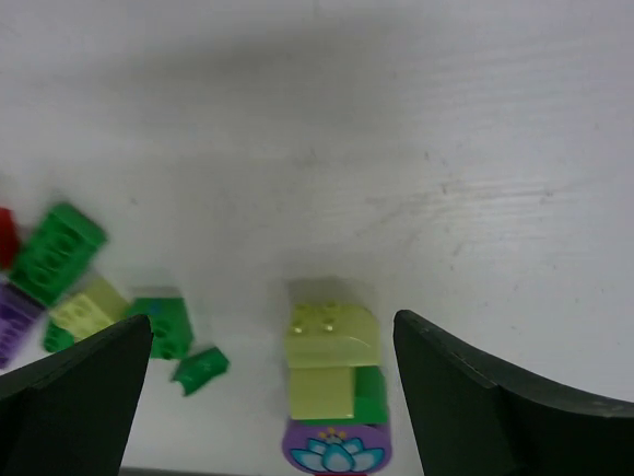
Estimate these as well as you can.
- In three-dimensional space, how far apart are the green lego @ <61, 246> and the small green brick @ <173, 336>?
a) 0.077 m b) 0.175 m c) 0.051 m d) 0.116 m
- a
